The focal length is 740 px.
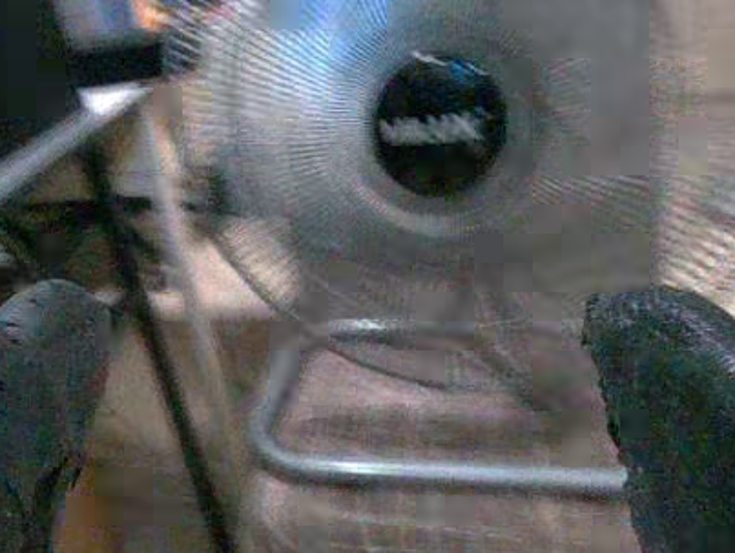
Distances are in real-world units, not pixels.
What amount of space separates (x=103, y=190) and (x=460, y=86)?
0.484 m

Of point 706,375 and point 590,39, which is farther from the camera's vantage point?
point 590,39

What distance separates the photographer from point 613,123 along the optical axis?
1.428 feet

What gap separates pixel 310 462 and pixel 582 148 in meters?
0.307

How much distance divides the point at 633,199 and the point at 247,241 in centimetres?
27.3

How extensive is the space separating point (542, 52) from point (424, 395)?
1.004ft

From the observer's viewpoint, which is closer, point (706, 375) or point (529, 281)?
point (706, 375)

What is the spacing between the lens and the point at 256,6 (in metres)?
0.484

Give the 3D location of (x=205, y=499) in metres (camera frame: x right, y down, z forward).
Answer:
(-0.216, 0.294, 0.974)

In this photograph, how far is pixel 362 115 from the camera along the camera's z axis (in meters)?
0.473

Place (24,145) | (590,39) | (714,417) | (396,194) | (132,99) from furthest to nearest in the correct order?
(132,99), (24,145), (396,194), (590,39), (714,417)

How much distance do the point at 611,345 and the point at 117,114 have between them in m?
0.719

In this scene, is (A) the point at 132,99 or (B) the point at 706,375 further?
(A) the point at 132,99

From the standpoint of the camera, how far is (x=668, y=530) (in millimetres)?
88

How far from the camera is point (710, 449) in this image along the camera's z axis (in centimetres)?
7.8

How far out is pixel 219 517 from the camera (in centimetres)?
99.7

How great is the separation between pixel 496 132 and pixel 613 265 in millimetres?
121

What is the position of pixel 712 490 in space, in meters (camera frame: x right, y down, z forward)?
(0.034, 0.021, 0.079)

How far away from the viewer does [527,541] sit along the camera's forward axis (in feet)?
1.733

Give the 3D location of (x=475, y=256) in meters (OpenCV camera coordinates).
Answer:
(0.071, -0.014, 0.508)

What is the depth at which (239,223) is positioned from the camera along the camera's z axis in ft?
1.827

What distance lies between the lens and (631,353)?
9.2 centimetres

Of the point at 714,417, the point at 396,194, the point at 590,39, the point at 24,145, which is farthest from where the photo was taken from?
the point at 24,145
